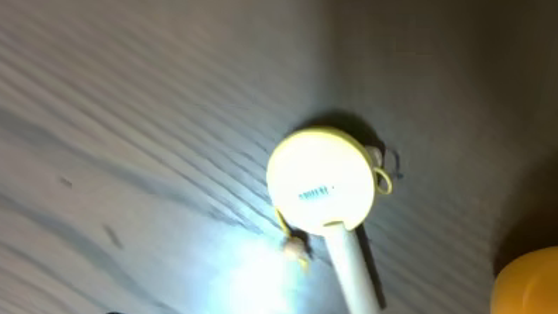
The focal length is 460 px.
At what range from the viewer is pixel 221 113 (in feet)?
0.73

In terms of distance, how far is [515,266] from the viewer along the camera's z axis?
0.18 metres

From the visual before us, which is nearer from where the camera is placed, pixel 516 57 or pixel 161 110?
pixel 516 57

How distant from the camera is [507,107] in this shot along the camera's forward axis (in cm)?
19.8

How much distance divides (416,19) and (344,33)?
0.03 m

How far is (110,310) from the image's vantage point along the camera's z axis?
0.25 metres

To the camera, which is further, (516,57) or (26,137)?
(26,137)

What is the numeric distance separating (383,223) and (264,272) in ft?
0.22

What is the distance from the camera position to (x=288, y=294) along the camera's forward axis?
23.4 centimetres

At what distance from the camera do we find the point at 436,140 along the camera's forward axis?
8.13 inches

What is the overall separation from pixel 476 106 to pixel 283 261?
0.12 meters

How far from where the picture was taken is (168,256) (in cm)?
24.2

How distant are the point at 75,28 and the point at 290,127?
108 millimetres

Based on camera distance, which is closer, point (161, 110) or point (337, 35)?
point (337, 35)

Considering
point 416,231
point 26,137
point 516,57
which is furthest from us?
point 26,137

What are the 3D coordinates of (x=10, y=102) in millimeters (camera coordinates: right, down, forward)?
(-127, -26, 240)

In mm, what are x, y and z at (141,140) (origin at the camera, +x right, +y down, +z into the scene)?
(-65, -8, 232)

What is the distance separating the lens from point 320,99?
0.21m

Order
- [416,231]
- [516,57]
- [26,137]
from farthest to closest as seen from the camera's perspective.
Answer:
[26,137] > [416,231] > [516,57]

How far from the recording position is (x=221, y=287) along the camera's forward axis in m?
0.24

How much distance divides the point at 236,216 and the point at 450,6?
140 millimetres

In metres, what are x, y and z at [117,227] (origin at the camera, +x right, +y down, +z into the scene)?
(-0.080, 0.036, 0.243)

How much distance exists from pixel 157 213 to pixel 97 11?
0.319ft
